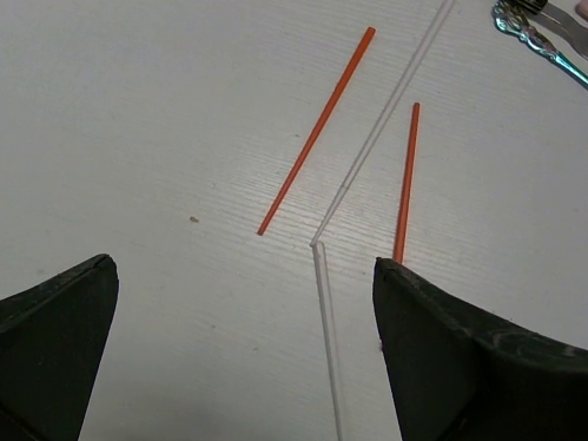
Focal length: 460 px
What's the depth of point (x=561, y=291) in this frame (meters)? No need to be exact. It's about 0.34 m away.
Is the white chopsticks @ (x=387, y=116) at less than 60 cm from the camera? Yes
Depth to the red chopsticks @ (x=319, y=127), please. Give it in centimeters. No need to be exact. It's 36 cm away.
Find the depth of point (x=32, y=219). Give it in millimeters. I'd say 339 mm.
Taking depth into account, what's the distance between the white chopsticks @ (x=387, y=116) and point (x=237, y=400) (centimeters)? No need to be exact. Best guess: 24 cm.
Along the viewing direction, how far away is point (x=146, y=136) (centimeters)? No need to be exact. Depth: 35 cm.
